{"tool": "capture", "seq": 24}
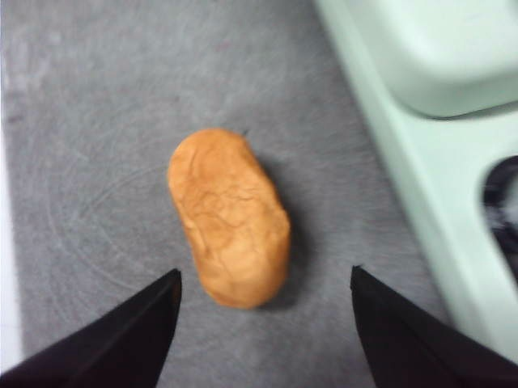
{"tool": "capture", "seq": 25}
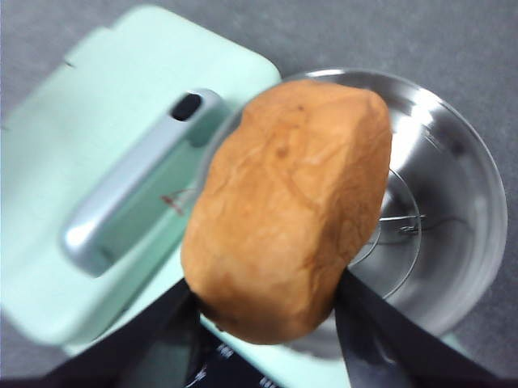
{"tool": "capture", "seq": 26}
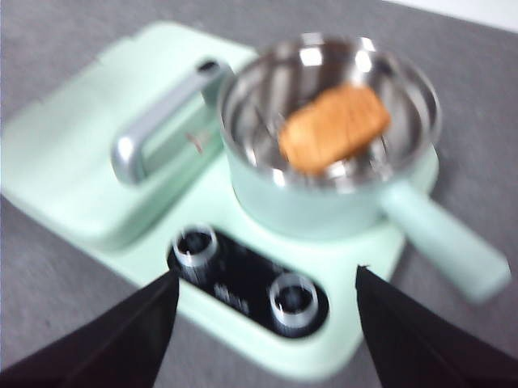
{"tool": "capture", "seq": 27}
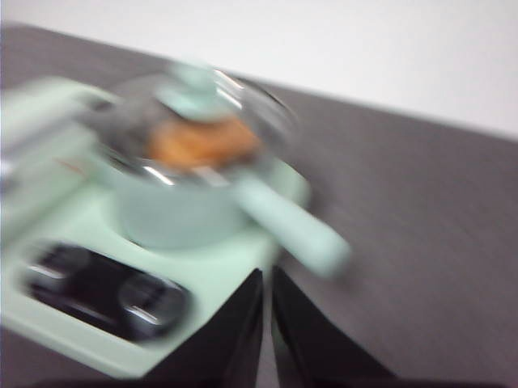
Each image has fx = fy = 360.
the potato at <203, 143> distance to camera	0.294m
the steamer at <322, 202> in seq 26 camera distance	0.240m
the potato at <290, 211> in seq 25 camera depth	0.084m
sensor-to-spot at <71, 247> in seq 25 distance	0.213m
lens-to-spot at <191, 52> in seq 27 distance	0.747m
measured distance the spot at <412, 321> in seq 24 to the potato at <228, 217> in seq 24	0.097m
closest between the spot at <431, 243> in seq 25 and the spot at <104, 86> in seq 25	the spot at <431, 243> in seq 25
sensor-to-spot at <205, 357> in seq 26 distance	0.301m
